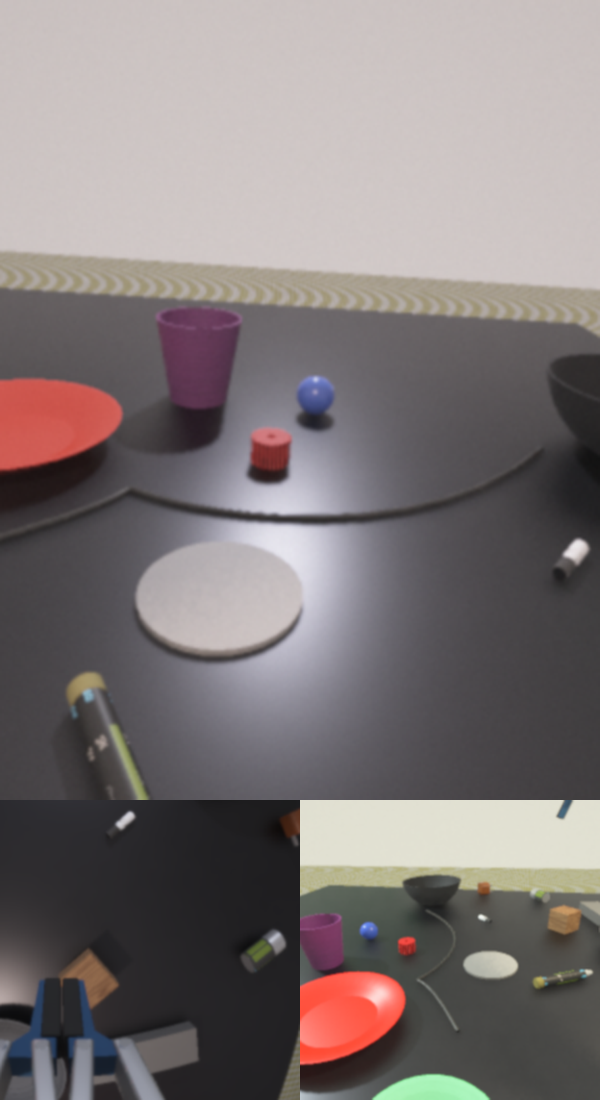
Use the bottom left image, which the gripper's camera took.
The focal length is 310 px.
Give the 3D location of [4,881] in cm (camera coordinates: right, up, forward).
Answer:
(-18.2, 8.4, 35.8)

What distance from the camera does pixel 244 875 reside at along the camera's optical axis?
0.44m

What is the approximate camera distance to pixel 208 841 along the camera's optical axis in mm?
417

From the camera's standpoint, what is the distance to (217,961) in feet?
1.45

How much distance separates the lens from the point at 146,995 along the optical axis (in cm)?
42.2

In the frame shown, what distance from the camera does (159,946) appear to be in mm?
417

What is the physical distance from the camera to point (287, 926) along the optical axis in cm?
46.4

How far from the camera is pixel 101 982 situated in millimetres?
354

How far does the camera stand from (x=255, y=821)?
43.2cm

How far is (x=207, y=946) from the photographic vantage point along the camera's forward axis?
1.424 ft
